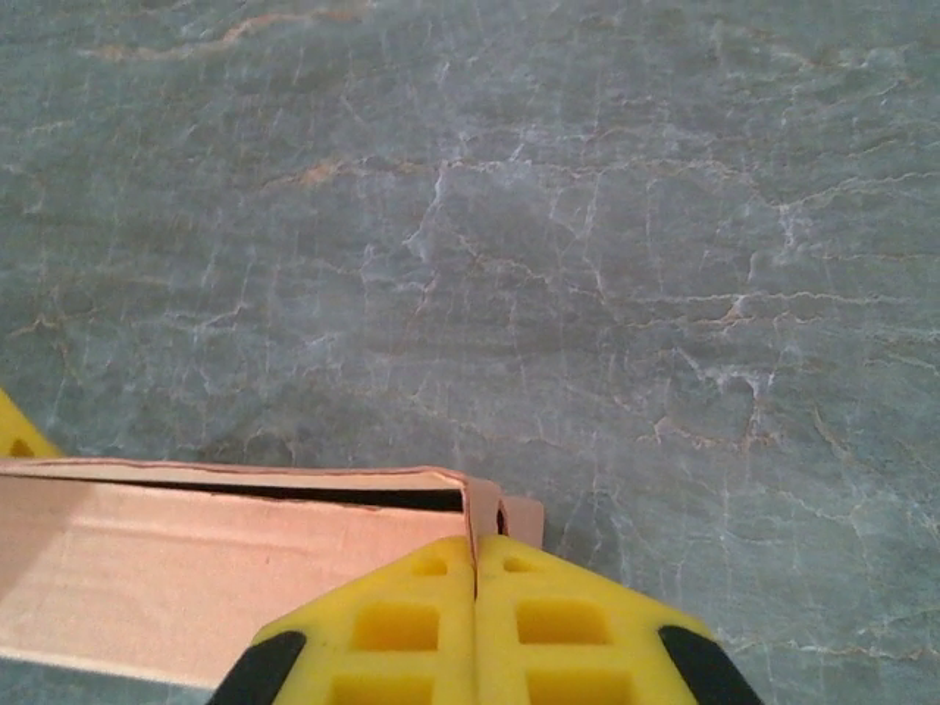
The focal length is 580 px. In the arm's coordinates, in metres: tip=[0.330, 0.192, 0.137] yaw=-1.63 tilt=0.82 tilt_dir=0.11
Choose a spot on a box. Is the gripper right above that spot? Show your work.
Box: pixel (144, 569)
Where the gripper would land: (539, 558)
Gap right in the picture ≈ -0.074 m
Gap up in the picture ≈ -0.001 m
Picture right, in the arm's axes = (cos(yaw), sin(yaw)) = (cos(-1.63), sin(-1.63)) = (-0.059, -0.998)
Picture up, in the arm's axes = (-sin(yaw), cos(yaw)) = (0.998, -0.059)
Move = gap right · picture right + gap up · picture up = -0.074 · (-0.059, -0.998) + (-0.001) · (0.998, -0.059) = (0.003, 0.074) m
Goal = tip + move = (0.330, 0.192) + (0.003, 0.074) = (0.333, 0.266) m
Length of the move = √(0.003² + 0.074²) = 0.074 m
Lined up (within 0.02 m)? 0.074 ≥ 0.02, so no
